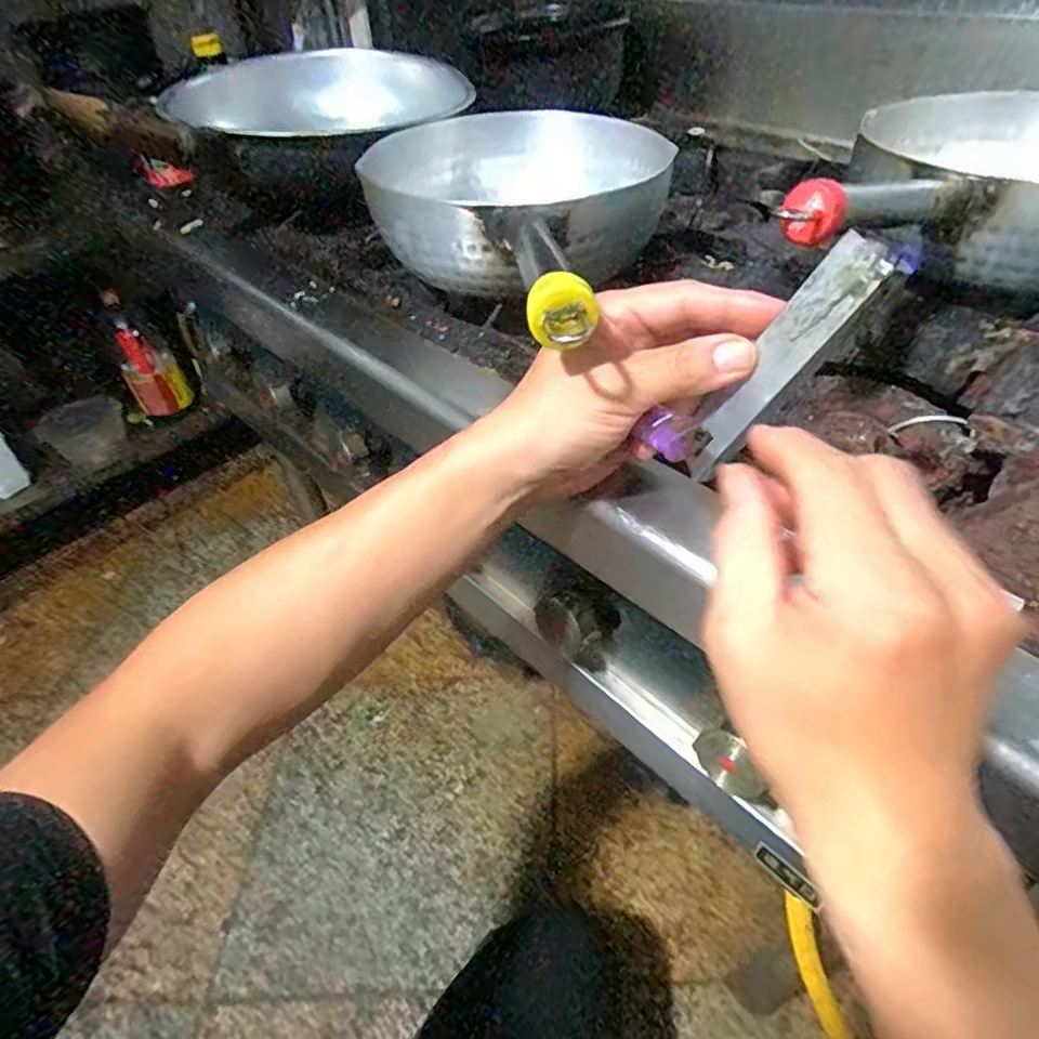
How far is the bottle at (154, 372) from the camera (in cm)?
129.1
